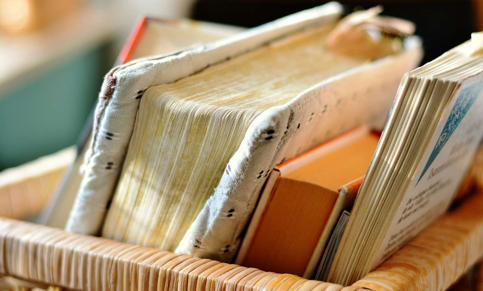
Would the orange book seen at <306, 205> be more than 40 cm from the camera in this shot? -> No.
Which is nearer in depth, the book seen at <132, 49> or the point at <122, 96>? -> The point at <122, 96>.
I'd like the distance from the camera to the point at <331, 241>. Give it in centimeters. Round it. -> 27 cm.
Let me know whether the point at <403, 115> is farther from the camera than 60 cm. -> No.
Estimate depth: the point at <416, 156>. Give it in centimeters. Round it. -> 24 cm.
Kindly provide the distance between the book seen at <132, 49> and the orange book seen at <306, 205>. Give it in centimeters. Round it. -> 15 cm.
